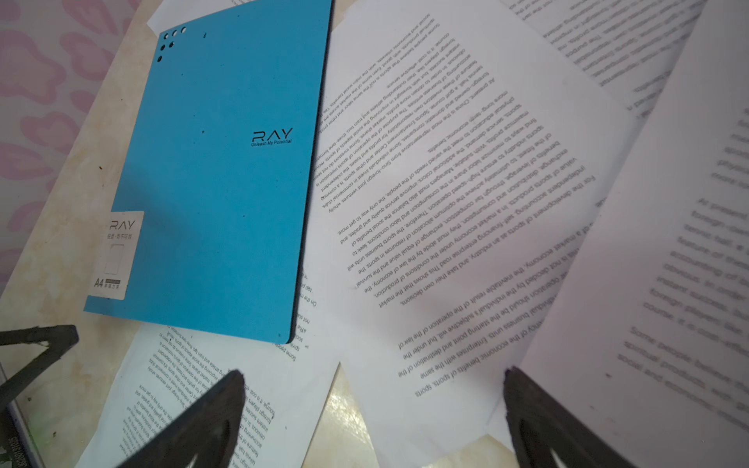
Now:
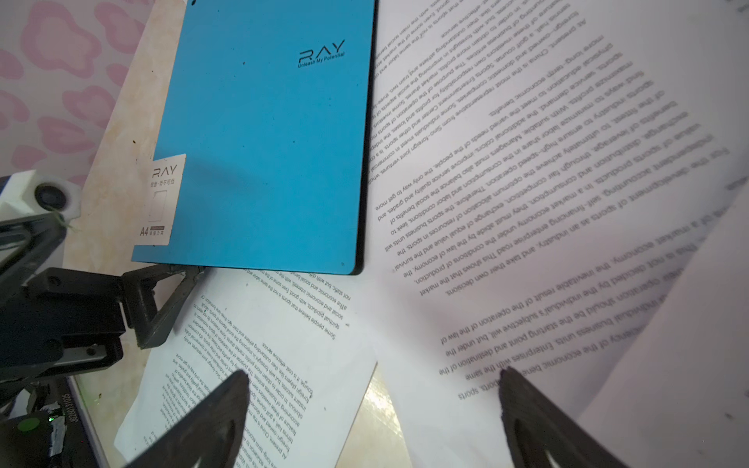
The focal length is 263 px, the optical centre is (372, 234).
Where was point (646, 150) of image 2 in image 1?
[542, 178]
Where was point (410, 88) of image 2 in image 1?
[364, 128]
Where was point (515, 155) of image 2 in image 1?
[449, 184]
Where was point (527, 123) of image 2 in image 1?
[456, 157]
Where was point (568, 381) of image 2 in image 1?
[499, 368]
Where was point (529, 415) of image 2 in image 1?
on the gripper
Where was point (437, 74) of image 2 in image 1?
[386, 117]
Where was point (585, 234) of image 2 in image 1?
[504, 245]
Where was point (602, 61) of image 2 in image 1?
[508, 110]
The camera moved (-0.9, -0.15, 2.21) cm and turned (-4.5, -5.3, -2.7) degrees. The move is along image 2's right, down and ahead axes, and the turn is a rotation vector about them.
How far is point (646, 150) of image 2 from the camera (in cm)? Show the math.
Same point in image 1: (542, 178)
Lens distortion: small
Without the rotation = (542, 178) rotated by (4.5, 5.3, 2.7) degrees = (586, 161)
Shift in x = 586 - 646 = -60 px
Pixels from centre = 586 - 372 = 214 px
Depth = (focal length * move right - pixels from centre * move ahead) / shift = (263 * (-0.9) - 214 * 2.21) / (-60) = (-236.7 - 472.94) / (-60) = -709.64 / (-60) = 11.8 cm
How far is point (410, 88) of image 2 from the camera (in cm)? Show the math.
Same point in image 1: (364, 128)
Lens distortion: small, but non-square pixels can throw off triangulation
Depth by eye ~ 17.1 cm
